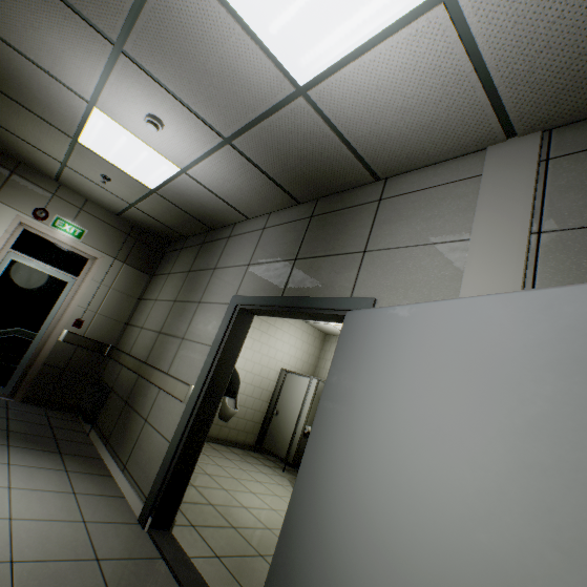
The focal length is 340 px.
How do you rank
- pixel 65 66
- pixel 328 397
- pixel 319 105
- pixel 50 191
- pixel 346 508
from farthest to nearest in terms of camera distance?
pixel 50 191, pixel 65 66, pixel 319 105, pixel 328 397, pixel 346 508

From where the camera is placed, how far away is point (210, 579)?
8.63 feet

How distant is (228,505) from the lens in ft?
13.7

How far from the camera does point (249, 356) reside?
25.9 ft

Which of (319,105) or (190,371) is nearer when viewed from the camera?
(319,105)

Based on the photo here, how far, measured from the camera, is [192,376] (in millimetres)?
3595

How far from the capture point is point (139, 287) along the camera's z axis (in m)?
6.31

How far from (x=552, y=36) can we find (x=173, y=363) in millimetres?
4175

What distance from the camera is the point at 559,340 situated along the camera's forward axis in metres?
1.08

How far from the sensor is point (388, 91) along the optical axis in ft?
6.62

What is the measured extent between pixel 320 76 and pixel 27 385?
19.7 ft

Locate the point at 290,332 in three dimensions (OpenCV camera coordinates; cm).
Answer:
(-8, 98, 871)

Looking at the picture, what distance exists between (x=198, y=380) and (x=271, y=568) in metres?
1.84

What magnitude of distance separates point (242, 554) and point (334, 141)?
3.67m

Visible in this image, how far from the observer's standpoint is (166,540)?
9.43ft

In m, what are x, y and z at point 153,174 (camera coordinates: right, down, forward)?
(-1.71, -1.46, 4.07)

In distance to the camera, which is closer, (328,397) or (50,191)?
(328,397)

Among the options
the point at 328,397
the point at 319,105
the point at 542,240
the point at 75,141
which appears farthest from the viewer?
the point at 75,141

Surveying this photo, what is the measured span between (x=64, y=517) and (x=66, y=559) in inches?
21.6

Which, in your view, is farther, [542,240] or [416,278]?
[416,278]

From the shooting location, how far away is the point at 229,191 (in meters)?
3.83

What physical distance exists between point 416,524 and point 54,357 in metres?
6.04

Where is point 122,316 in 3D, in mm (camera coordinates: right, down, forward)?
(-3098, 402, 6132)
